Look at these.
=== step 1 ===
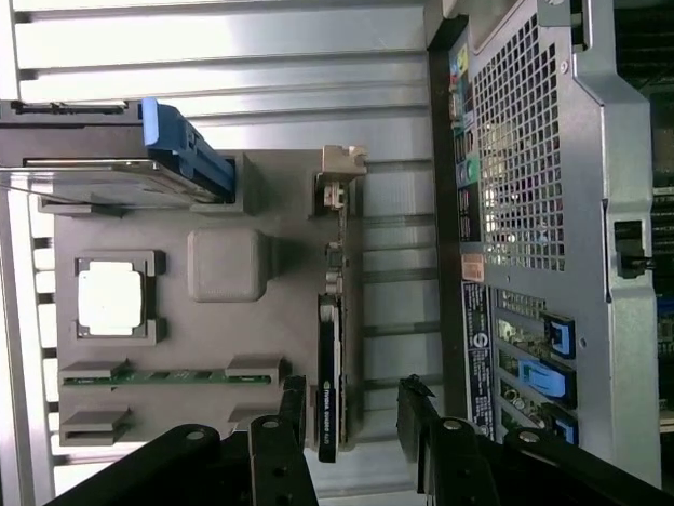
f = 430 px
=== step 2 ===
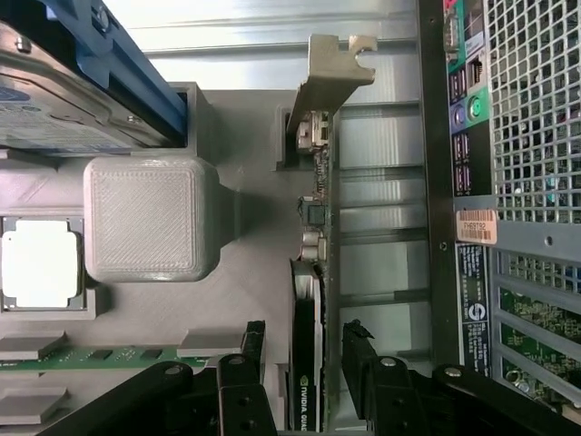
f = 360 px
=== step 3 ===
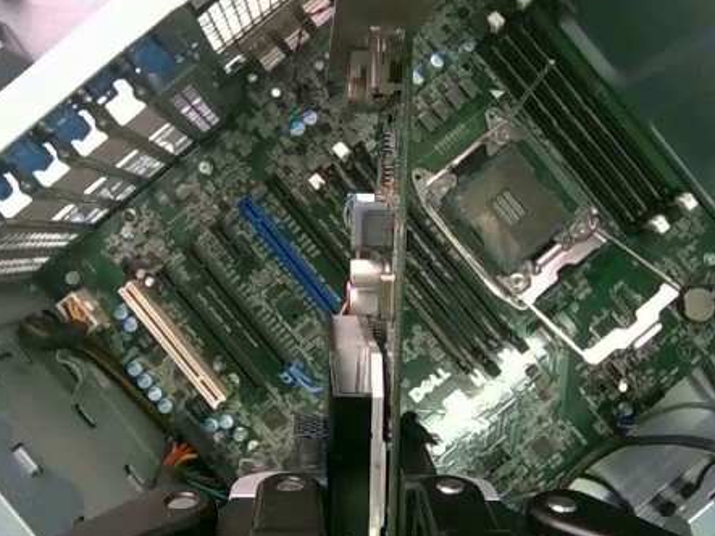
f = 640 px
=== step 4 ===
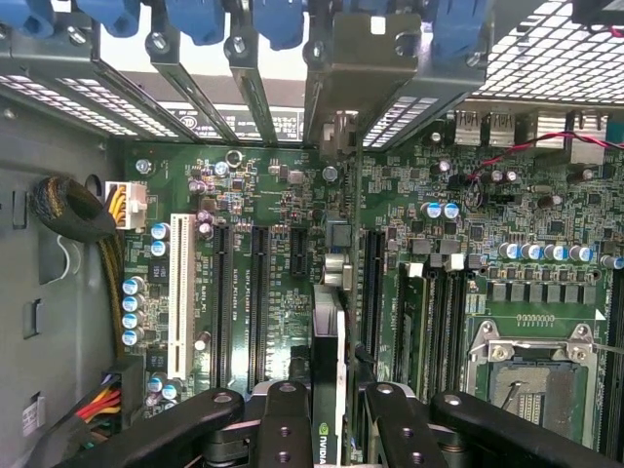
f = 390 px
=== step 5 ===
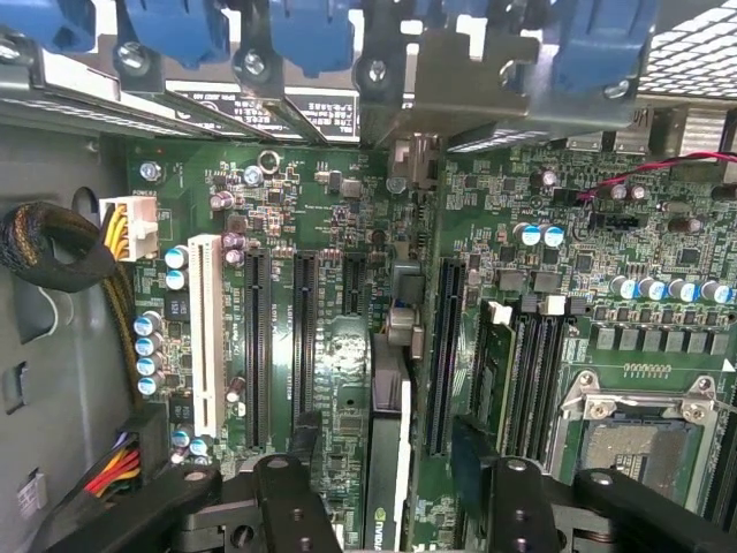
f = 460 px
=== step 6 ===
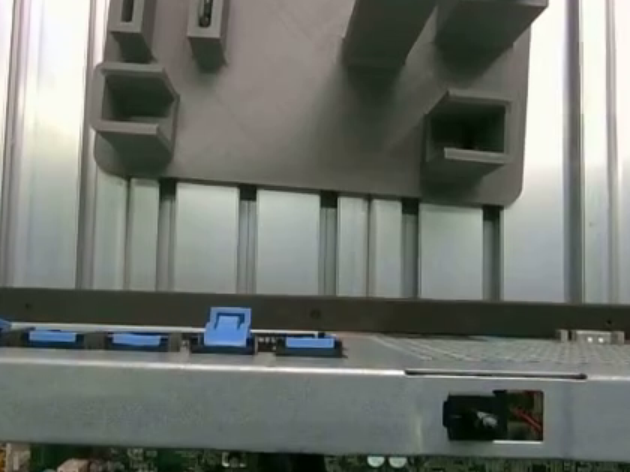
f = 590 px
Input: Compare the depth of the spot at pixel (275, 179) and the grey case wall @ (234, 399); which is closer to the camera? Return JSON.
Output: {"value": "grey case wall @ (234, 399)"}
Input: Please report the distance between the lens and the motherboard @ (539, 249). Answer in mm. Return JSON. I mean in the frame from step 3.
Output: {"value_mm": 371}
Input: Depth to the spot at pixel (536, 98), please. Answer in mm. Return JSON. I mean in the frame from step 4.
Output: {"value_mm": 172}
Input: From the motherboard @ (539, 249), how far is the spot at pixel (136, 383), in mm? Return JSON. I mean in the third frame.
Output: {"value_mm": 245}
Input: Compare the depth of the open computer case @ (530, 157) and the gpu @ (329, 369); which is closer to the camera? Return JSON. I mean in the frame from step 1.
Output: {"value": "open computer case"}
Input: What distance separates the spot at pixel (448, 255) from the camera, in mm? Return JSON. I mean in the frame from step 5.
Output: {"value_mm": 192}
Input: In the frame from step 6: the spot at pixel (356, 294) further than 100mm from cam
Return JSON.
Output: {"value": true}
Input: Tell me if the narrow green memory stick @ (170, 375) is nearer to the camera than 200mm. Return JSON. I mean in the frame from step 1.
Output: {"value": false}
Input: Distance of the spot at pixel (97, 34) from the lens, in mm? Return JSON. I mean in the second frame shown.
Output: {"value_mm": 91}
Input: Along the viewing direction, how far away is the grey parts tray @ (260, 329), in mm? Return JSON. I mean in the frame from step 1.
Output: {"value_mm": 305}
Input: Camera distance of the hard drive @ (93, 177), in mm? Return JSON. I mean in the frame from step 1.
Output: {"value_mm": 173}
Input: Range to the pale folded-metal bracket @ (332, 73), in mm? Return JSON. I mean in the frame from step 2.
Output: {"value_mm": 100}
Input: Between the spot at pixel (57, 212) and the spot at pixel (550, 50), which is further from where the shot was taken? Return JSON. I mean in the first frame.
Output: {"value": "spot at pixel (57, 212)"}
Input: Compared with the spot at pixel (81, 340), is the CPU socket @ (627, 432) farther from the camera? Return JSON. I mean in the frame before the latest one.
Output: {"value": true}
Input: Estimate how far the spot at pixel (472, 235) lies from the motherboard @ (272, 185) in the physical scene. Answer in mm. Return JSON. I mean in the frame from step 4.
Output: {"value_mm": 113}
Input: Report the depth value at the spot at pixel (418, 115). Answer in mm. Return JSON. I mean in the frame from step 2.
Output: {"value_mm": 226}
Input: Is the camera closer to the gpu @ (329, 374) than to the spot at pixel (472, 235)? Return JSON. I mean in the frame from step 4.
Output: {"value": true}
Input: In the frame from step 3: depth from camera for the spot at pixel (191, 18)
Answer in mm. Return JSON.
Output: {"value_mm": 261}
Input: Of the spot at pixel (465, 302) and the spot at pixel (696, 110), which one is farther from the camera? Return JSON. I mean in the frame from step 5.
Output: {"value": "spot at pixel (465, 302)"}
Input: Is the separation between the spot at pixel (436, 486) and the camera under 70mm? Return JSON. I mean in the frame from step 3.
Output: {"value": false}
